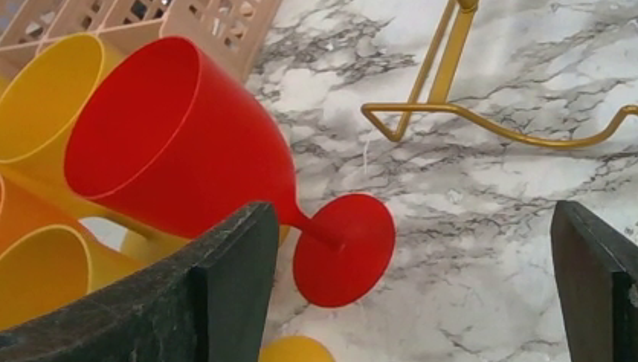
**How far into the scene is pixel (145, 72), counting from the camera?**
34 cm

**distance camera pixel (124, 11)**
58 cm

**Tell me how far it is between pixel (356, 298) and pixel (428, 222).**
6 cm

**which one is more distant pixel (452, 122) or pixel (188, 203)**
pixel (452, 122)

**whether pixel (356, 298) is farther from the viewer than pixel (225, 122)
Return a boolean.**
true

